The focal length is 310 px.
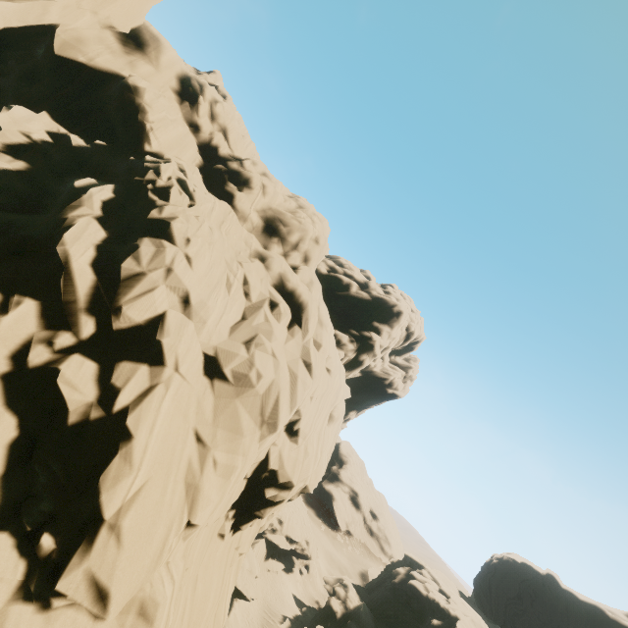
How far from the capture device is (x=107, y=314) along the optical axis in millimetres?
12430

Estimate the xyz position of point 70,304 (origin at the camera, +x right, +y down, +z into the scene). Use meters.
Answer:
(-9.16, -0.35, 11.80)

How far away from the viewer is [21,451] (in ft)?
31.0

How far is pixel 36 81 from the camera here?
65.5 feet

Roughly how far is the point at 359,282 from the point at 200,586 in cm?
3353

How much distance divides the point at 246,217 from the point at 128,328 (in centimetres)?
1449

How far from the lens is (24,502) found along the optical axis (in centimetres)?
873

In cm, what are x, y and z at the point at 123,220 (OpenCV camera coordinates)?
(-899, -441, 1479)

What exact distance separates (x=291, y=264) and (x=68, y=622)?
70.5 ft

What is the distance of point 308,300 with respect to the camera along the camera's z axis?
21438 millimetres

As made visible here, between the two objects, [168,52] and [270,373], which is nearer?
[270,373]

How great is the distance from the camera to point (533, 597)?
51688mm

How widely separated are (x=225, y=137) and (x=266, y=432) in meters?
27.2

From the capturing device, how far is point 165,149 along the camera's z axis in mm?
21578

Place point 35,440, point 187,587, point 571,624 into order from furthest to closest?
point 571,624 > point 187,587 > point 35,440

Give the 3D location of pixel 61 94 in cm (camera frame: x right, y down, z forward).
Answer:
(-1552, -1347, 1928)

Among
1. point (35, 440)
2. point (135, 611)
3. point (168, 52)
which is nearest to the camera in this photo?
point (135, 611)

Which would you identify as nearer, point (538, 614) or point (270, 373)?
point (270, 373)

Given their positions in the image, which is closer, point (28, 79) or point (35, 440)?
point (35, 440)

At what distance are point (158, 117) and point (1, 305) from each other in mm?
17112

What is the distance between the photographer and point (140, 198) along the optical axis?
54.0 feet

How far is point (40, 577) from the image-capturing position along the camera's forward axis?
7.90 meters

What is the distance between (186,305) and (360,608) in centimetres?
5322
